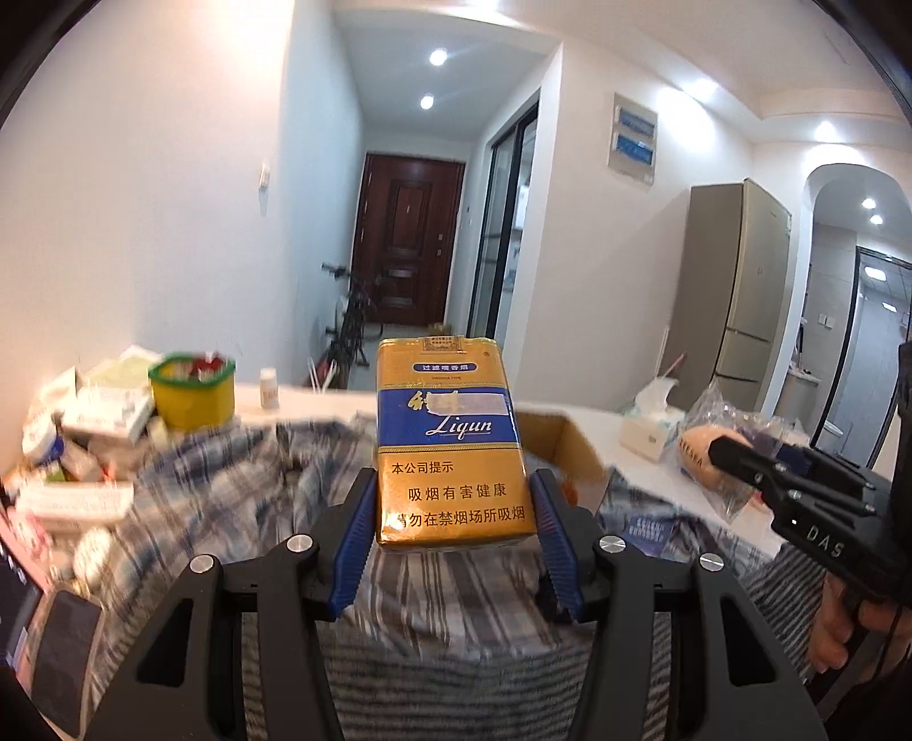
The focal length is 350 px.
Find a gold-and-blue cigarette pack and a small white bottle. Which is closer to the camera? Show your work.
Gold-and-blue cigarette pack: pixel (451, 469), depth ≈ 11.5 cm
Small white bottle: pixel (267, 377), depth ≈ 51.4 cm
Depths: 11.5 < 51.4
Closer to the camera: gold-and-blue cigarette pack
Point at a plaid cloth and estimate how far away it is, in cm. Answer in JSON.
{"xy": [444, 647], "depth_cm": 20.0}
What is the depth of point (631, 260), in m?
1.65
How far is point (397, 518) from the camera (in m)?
0.10
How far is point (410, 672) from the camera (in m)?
0.15
